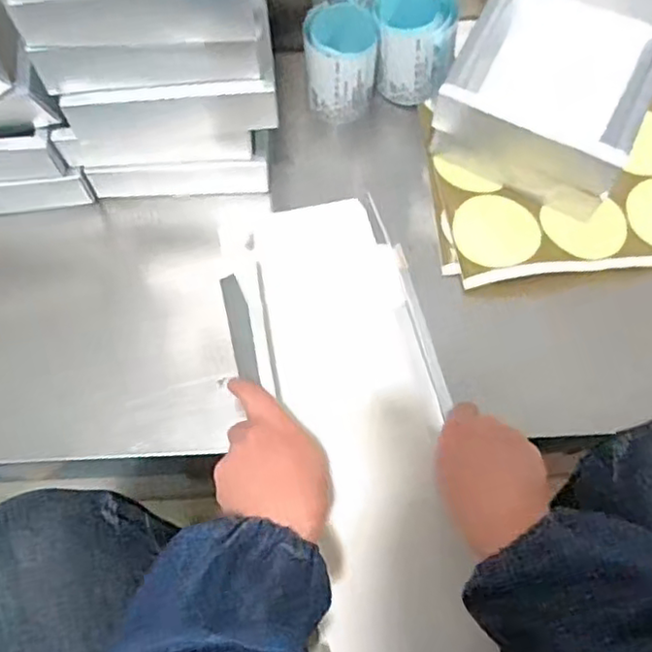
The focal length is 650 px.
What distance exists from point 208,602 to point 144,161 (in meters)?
0.397

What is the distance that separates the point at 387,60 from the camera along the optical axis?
625 millimetres

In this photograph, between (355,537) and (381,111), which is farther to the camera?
(381,111)

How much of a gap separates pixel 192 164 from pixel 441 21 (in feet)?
0.860

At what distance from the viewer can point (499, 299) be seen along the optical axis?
0.589 metres

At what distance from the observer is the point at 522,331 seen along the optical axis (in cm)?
59.2

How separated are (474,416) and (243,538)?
18.3 cm

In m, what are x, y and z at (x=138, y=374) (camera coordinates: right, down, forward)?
(-0.261, 0.068, 0.896)

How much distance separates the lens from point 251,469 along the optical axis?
1.384 ft

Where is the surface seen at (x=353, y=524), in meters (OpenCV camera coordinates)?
(0.022, 0.158, 0.504)

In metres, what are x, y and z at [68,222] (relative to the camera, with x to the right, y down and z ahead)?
(-0.296, -0.117, 0.752)

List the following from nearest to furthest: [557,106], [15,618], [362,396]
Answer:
[15,618], [362,396], [557,106]

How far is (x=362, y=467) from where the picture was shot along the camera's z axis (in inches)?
20.43

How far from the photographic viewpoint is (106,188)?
0.605m

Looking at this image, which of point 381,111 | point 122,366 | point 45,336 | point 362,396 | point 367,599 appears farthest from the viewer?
point 122,366

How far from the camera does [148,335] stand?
0.889 meters

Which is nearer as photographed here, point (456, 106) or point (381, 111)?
point (456, 106)

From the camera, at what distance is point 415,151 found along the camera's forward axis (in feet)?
2.173

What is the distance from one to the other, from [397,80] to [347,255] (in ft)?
0.610

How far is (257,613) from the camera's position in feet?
1.115

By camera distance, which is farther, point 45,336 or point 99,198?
point 45,336

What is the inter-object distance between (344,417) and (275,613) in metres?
0.210

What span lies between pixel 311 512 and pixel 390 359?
0.183 m
